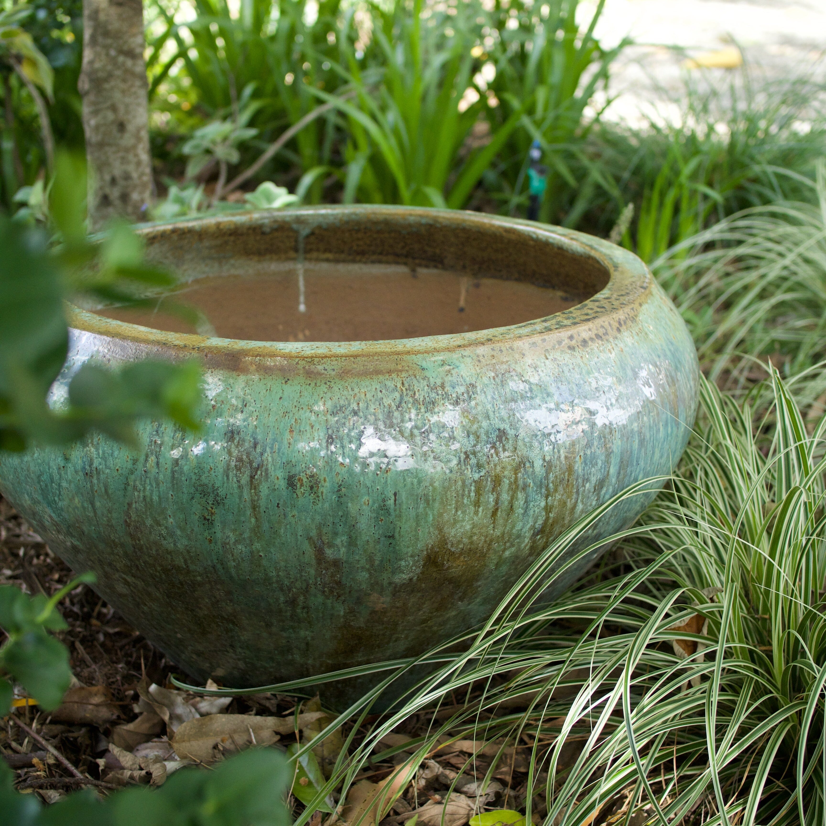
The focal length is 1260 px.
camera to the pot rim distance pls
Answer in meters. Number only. 0.911
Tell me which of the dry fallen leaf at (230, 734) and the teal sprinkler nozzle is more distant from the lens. teal sprinkler nozzle
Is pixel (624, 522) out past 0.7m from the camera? Yes
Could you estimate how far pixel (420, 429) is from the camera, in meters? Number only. 0.841
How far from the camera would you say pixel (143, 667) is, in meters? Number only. 1.067
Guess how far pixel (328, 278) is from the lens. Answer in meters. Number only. 1.213
